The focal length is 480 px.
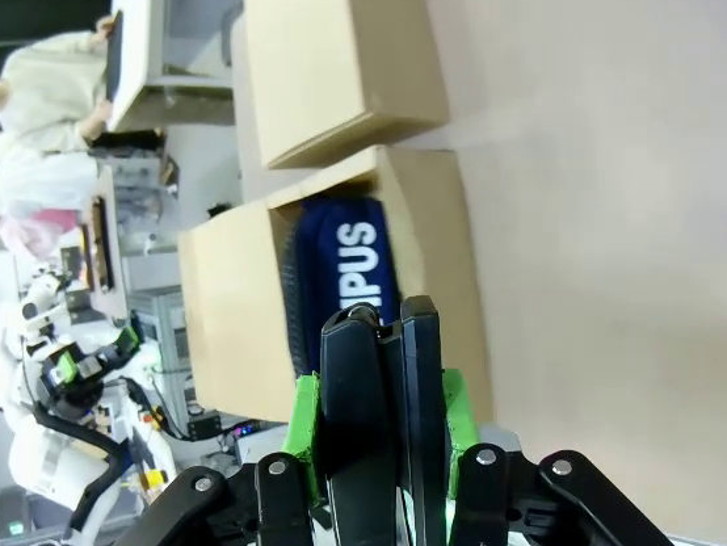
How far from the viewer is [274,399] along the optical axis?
1.633ft

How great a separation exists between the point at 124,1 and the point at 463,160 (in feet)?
5.518

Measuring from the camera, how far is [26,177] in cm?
304.8

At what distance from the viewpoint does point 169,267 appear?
3.078m

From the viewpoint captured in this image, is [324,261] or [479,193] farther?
[324,261]

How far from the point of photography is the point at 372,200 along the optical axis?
45.7 cm

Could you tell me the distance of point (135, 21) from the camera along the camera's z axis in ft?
4.112

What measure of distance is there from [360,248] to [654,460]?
31.4 centimetres

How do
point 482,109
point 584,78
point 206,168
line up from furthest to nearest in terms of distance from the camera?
point 206,168 → point 482,109 → point 584,78

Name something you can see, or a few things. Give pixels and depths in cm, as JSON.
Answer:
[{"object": "stapler", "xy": [378, 355], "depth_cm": 12.8}]

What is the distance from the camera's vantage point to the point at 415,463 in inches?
5.02

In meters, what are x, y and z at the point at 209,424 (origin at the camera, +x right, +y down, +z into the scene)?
(-0.683, 0.671, 1.971)

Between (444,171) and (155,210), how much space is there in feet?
12.545

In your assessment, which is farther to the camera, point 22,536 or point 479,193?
point 22,536

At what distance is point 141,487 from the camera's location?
182.7 centimetres

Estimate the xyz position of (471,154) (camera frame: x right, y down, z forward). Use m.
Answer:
(0.089, -0.098, 0.378)

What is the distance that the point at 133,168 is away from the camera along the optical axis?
350.4 cm

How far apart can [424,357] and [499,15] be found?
0.321 meters
